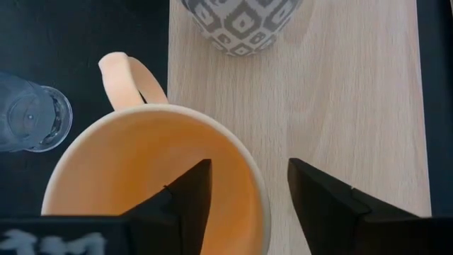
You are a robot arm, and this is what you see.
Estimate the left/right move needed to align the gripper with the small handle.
Left: 5.4 cm
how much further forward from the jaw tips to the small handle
0.8 cm
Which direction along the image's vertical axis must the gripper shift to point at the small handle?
Up
